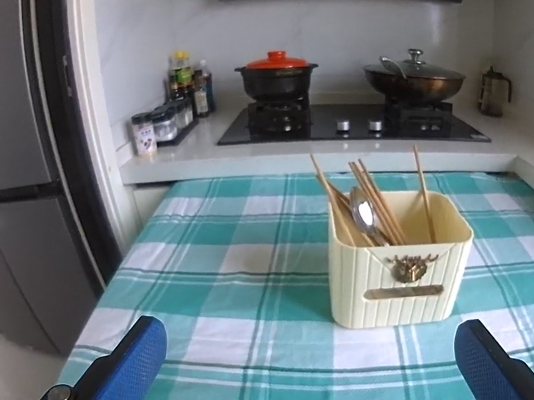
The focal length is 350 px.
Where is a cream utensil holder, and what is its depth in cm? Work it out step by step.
Location: (378, 285)
Opposite edges: (328, 260), (468, 257)
Size in the image = √((468 - 328)² + (260 - 257)²) = 140 px
True size ≈ 16.0 cm
Distance from the camera = focal length × true size / size in the image = 350 × 16.0 / 140 = 40.0 cm
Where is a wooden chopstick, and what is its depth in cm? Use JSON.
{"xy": [424, 192], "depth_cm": 45.2}
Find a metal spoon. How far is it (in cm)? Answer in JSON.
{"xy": [362, 212], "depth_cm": 42.8}
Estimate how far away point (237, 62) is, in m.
1.197
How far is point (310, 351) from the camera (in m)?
0.389
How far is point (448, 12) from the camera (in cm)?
108.7
